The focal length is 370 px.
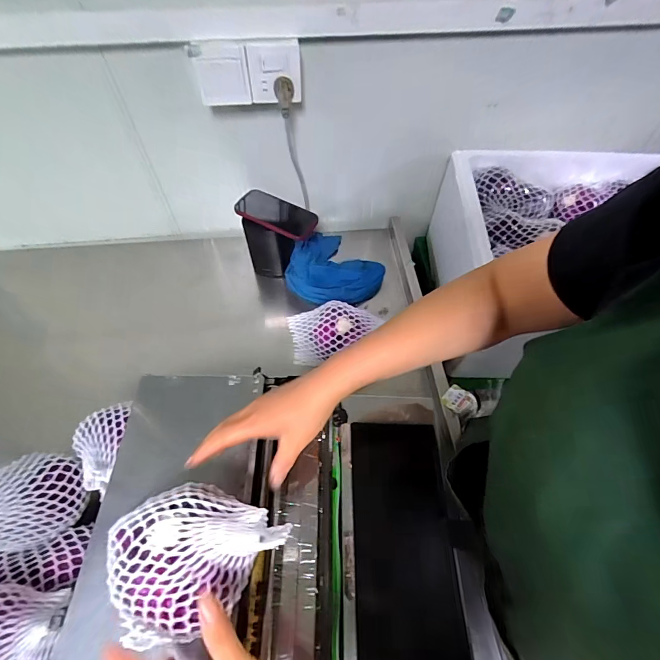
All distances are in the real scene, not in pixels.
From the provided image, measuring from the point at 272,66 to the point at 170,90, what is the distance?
0.575 feet

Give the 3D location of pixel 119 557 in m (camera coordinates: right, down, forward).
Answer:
(-0.187, 0.202, 0.328)

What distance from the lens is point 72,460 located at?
1.709 feet

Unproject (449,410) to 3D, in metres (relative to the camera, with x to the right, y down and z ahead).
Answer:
(0.206, 0.139, 0.637)

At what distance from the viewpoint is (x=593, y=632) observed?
185 mm

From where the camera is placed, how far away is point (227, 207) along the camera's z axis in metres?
0.889

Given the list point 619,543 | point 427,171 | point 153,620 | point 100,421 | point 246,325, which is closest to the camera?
point 619,543

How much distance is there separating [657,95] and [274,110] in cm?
77.0

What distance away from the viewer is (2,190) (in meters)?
0.759

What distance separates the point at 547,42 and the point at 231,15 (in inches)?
21.69

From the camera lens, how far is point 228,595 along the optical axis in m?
0.330

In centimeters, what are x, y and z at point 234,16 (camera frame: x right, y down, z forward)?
(-15.1, -49.6, 58.6)

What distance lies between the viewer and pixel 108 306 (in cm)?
104.1

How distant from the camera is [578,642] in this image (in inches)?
7.67

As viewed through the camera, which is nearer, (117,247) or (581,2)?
(581,2)

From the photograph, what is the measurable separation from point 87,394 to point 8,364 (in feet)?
0.618

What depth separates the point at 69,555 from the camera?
47.0 centimetres

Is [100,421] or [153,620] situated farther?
[100,421]

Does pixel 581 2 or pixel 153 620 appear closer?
pixel 153 620

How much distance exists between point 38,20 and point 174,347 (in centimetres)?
79.4

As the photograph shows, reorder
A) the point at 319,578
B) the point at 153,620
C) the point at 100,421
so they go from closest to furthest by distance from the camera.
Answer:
1. the point at 153,620
2. the point at 319,578
3. the point at 100,421

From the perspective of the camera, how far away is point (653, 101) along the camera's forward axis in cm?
75.6

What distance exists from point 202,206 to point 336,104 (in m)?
0.381
